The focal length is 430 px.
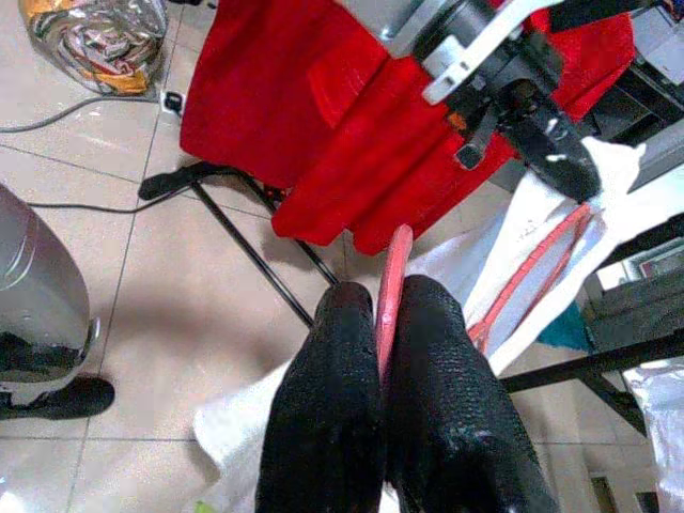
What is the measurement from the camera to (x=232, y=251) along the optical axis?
104.6 cm

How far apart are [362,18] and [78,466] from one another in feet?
2.65

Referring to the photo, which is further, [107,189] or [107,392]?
[107,189]

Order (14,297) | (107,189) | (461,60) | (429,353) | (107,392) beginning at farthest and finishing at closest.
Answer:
(107,189) > (107,392) > (14,297) > (461,60) > (429,353)

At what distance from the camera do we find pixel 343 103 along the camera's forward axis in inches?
25.40

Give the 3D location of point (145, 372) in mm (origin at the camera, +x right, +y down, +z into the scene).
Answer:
(-377, 232, 820)

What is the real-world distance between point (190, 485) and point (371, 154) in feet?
2.23

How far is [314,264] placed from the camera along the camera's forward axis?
1154mm

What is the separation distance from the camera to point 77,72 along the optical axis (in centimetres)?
106.3

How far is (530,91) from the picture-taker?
0.24m

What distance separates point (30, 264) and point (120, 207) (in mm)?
656

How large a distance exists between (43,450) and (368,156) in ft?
2.38

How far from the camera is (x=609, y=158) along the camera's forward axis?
10.04 inches

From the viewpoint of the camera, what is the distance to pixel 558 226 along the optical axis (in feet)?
0.86

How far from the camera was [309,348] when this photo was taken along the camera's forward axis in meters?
0.07

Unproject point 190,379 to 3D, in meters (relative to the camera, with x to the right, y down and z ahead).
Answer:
(-0.302, 0.255, 0.852)

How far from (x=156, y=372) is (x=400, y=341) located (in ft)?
2.85

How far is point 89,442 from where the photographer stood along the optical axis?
725 mm

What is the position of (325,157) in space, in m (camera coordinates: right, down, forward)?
(-0.030, -0.167, 0.764)

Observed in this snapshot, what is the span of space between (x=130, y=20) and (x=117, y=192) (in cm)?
43.1

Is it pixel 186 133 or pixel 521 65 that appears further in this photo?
pixel 186 133

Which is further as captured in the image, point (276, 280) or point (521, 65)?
point (276, 280)

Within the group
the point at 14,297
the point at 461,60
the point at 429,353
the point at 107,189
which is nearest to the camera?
the point at 429,353
